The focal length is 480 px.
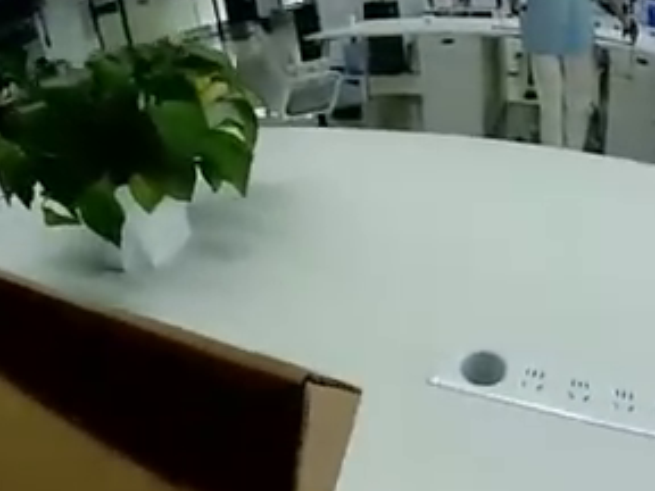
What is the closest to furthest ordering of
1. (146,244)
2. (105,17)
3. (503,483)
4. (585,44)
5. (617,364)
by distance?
(503,483) → (617,364) → (146,244) → (585,44) → (105,17)

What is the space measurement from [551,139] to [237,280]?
238.0 centimetres

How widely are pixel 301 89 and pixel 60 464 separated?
2721 millimetres

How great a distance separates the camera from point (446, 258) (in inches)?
21.18

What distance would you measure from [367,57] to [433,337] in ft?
14.876

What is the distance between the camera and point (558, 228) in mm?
567

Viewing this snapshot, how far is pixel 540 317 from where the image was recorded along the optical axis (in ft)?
1.418

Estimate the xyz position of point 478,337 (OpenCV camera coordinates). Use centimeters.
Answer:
(14.0, 8.2, 41.9)

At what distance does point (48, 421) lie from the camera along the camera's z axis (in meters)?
0.201

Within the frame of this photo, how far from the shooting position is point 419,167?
2.540 ft

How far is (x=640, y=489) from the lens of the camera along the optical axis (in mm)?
256

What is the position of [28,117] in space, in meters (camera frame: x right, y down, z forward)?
(-0.313, -0.147, 0.427)

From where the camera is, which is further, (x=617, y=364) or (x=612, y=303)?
(x=612, y=303)

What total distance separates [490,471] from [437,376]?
103 millimetres

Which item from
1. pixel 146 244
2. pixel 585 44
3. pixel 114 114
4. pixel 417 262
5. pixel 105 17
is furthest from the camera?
pixel 105 17

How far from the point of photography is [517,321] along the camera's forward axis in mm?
430

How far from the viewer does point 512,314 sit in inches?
17.32

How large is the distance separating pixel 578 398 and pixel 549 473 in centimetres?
7.9

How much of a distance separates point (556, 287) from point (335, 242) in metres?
0.271

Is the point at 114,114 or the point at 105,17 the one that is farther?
the point at 105,17

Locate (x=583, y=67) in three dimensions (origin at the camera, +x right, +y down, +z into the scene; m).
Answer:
(1.373, -0.990, 2.193)

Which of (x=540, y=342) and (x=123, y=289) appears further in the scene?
(x=123, y=289)

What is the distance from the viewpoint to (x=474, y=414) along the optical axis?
1.132ft
